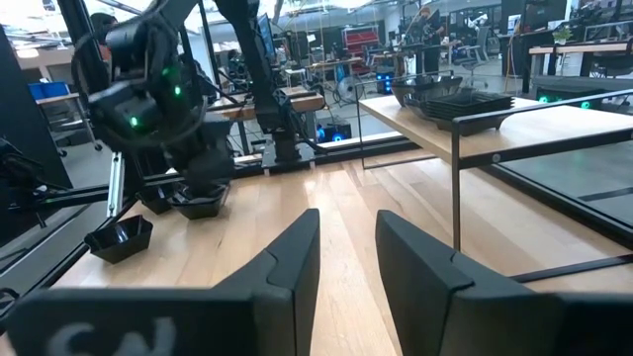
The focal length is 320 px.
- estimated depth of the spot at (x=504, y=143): 30.0 cm
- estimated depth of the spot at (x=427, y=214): 49.7 cm
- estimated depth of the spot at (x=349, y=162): 76.7 cm
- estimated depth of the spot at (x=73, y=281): 44.7 cm
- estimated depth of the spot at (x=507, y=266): 36.5 cm
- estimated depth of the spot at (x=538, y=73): 280.6 cm
